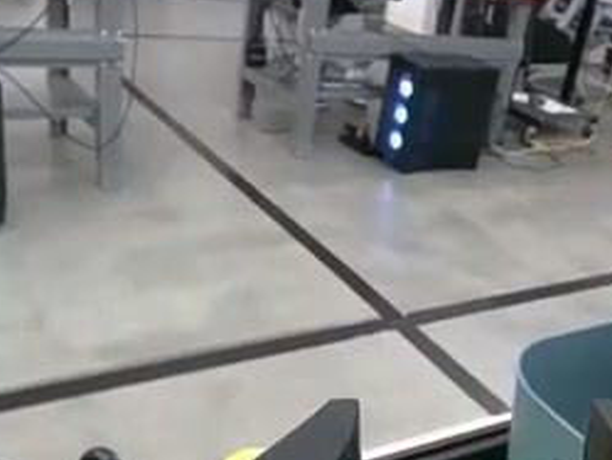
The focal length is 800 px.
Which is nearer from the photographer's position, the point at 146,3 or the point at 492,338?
the point at 492,338

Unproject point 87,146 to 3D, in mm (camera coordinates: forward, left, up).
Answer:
(3286, 844, 319)

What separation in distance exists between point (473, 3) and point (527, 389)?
3563 millimetres

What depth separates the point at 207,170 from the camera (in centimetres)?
319.4

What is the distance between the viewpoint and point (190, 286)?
2.343 meters

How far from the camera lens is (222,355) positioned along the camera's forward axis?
2035 mm

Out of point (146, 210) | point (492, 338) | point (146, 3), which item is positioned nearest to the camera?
point (492, 338)

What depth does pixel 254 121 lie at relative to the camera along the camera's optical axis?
12.505 feet

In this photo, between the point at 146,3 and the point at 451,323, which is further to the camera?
the point at 146,3

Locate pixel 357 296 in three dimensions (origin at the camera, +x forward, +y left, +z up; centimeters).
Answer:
(238.8, -16.1, -20.2)

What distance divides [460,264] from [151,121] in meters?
1.642

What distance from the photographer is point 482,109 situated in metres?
3.403

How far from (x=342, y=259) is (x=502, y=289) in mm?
529

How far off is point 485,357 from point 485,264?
60.9cm

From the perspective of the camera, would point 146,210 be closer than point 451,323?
No

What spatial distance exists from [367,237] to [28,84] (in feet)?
4.769

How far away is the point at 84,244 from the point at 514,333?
1.327m

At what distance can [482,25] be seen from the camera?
3.711 metres

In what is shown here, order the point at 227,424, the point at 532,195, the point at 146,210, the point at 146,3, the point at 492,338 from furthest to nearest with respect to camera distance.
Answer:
the point at 146,3 → the point at 532,195 → the point at 146,210 → the point at 492,338 → the point at 227,424

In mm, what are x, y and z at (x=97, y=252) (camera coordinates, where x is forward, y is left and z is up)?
(2481, 616, -73)

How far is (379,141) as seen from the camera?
346.7 centimetres

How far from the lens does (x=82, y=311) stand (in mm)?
2179

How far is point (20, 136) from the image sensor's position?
329.1cm
